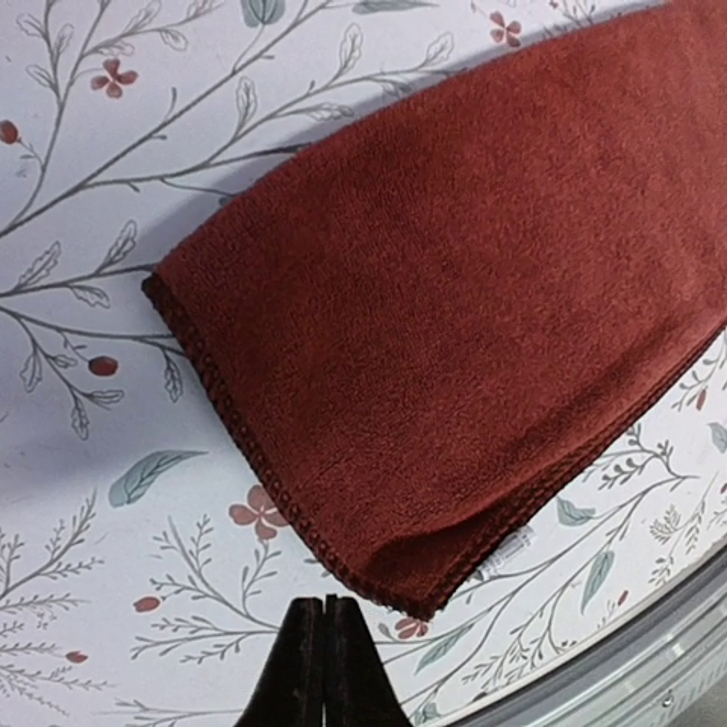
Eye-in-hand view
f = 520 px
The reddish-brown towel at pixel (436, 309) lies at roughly 0.148 m from the camera.
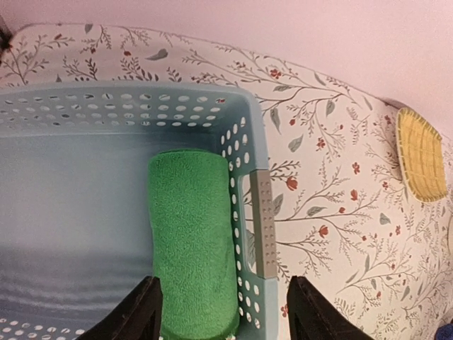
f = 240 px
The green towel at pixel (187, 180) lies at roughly 0.175 m from the camera.
